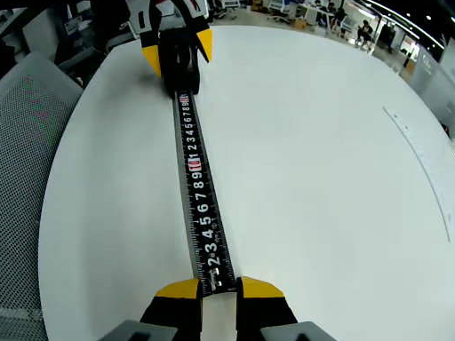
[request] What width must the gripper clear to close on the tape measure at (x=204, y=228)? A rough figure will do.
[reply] approx. 3 cm
